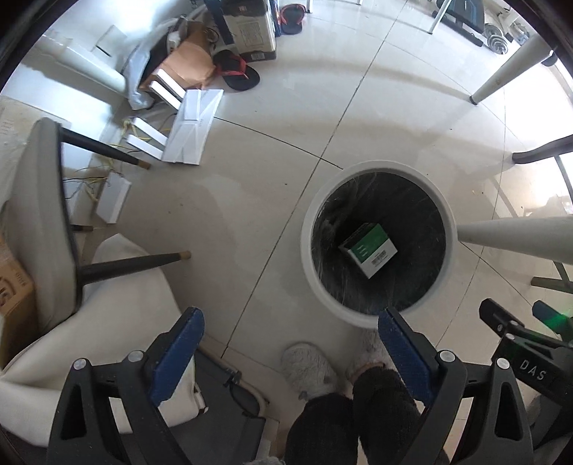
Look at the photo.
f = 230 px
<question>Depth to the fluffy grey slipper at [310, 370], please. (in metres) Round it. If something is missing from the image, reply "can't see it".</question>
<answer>0.51 m</answer>
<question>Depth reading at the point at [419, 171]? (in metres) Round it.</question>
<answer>0.55 m</answer>
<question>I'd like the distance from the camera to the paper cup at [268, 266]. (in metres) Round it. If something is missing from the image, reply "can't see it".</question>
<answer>can't see it</answer>
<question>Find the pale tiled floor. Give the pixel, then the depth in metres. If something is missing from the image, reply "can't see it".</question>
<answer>[288, 105], 0.59 m</answer>
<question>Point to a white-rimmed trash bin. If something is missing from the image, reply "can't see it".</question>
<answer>[307, 229]</answer>
